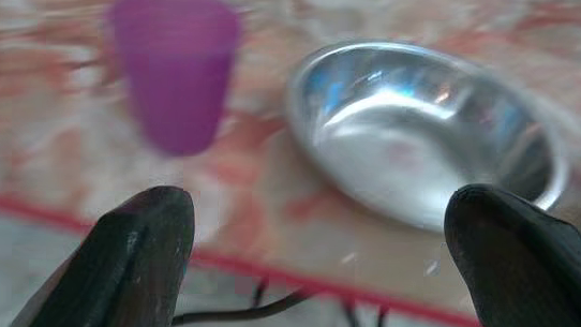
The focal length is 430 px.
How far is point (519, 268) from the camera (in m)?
0.07
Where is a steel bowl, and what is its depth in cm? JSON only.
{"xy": [406, 124], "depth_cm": 30.5}
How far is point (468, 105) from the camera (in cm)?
29.8
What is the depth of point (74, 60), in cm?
31.5
